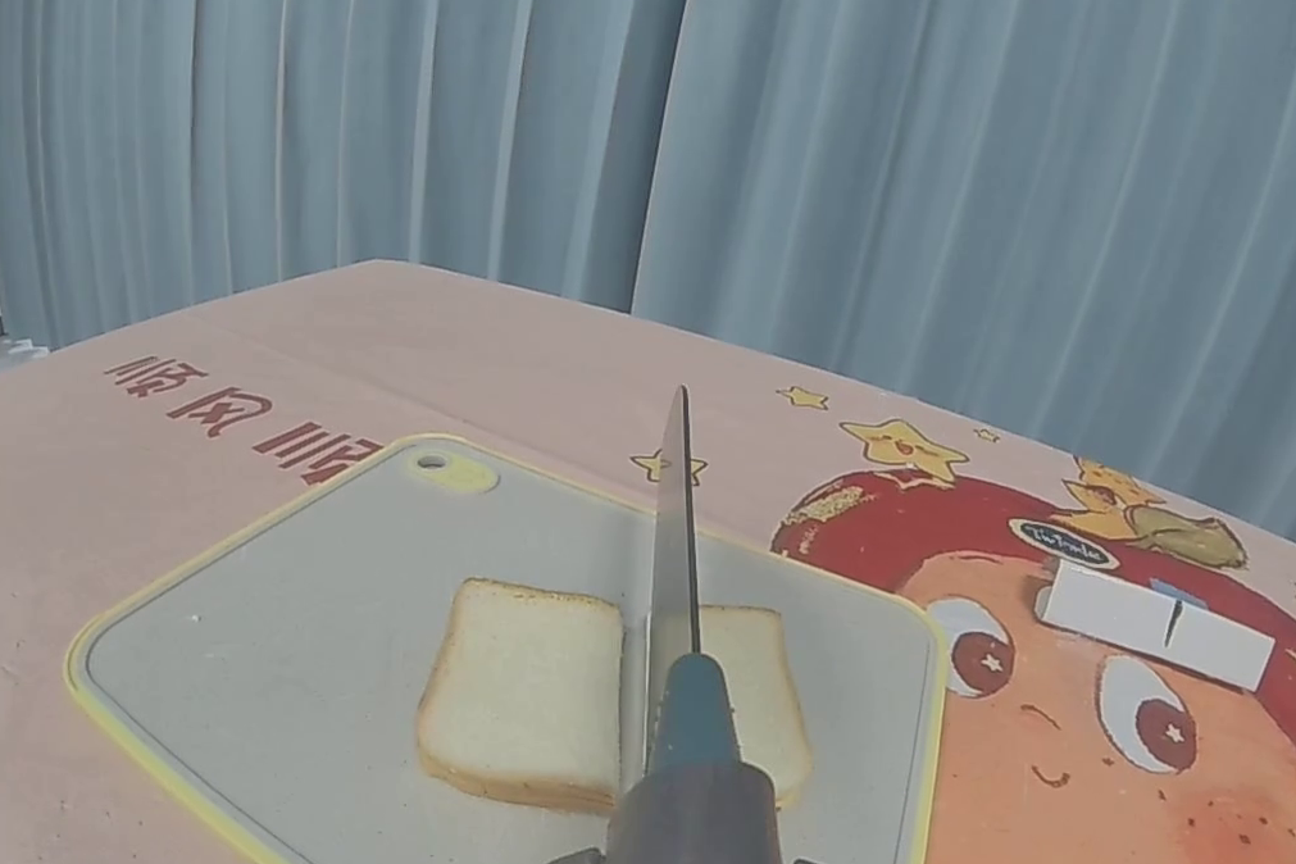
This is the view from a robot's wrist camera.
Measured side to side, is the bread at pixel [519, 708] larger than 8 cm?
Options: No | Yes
No
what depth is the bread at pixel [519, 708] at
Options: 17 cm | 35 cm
17 cm
